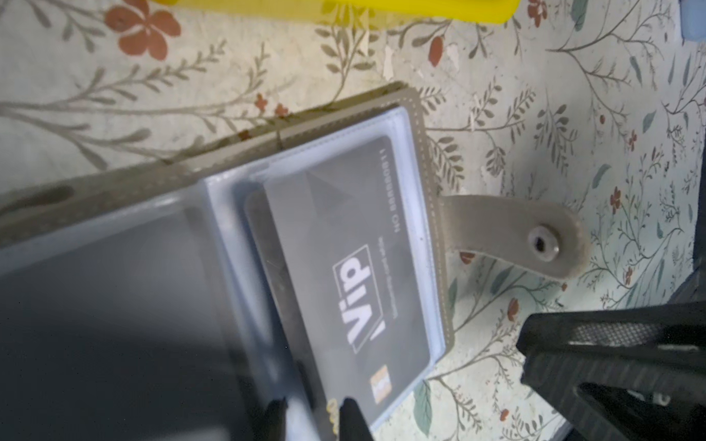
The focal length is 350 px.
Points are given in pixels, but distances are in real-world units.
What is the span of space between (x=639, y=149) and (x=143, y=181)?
13.81 inches

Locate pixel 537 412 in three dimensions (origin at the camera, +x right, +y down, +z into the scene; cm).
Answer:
(11.4, 11.4, 23.3)

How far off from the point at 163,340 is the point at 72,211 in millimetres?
31

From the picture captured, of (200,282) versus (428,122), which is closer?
(200,282)

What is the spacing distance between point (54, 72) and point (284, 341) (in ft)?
0.26

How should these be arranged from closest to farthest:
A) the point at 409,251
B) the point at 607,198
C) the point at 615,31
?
1. the point at 409,251
2. the point at 615,31
3. the point at 607,198

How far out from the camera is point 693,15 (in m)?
0.32

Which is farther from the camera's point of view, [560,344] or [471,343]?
[471,343]

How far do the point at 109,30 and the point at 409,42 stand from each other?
0.10 meters

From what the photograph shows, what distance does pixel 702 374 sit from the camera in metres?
0.11

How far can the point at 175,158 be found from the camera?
0.262ft

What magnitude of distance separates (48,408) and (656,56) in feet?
1.33

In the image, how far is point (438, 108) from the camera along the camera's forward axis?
141 millimetres

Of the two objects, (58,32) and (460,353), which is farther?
(460,353)

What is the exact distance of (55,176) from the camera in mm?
65

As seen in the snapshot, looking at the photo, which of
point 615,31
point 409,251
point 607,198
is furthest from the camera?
point 607,198

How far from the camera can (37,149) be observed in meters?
0.06

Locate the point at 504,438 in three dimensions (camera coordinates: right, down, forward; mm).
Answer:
(84, 116, 208)

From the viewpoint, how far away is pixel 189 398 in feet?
0.25

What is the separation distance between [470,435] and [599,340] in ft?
0.26

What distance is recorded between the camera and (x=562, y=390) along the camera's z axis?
12.8 cm

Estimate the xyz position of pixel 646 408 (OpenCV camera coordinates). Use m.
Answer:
(0.107, 0.066, 0.142)

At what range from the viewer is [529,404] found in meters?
0.22
